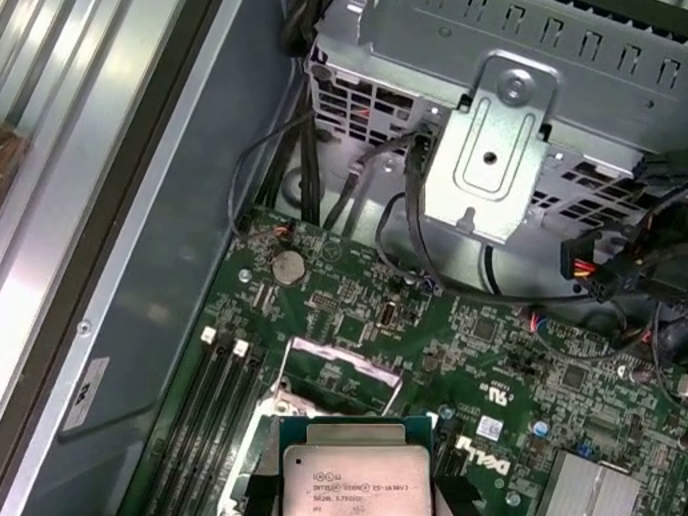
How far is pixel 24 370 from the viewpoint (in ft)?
0.547

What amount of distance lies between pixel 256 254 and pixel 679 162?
0.222 meters

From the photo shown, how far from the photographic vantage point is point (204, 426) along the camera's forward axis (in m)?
0.308

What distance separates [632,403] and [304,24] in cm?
28.0

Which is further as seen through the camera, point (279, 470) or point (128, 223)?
point (128, 223)

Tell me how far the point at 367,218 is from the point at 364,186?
21mm

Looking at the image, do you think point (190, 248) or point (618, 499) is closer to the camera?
point (190, 248)

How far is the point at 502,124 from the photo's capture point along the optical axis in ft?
0.820

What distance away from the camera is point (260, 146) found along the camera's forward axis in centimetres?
31.5

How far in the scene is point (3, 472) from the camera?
16.2cm

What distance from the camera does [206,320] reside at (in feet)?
1.041

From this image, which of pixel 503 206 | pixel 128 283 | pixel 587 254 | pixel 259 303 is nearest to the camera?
pixel 128 283

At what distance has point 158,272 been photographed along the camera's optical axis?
0.223 m

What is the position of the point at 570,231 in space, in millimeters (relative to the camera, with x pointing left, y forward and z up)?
(-143, 342, 17)

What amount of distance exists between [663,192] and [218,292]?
0.242 m

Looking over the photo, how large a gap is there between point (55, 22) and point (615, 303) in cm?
41.9

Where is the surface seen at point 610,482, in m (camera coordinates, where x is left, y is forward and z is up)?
(-0.150, 0.300, -0.127)

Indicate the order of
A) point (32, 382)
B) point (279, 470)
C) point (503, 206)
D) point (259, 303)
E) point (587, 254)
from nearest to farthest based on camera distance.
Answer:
1. point (279, 470)
2. point (32, 382)
3. point (503, 206)
4. point (587, 254)
5. point (259, 303)

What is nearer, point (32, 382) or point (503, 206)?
point (32, 382)

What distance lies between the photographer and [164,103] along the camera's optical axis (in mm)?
180

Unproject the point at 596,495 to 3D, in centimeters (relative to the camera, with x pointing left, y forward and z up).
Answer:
(-14.2, 29.8, -13.4)

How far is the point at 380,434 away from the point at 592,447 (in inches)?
8.42

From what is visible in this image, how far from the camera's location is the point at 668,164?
236mm
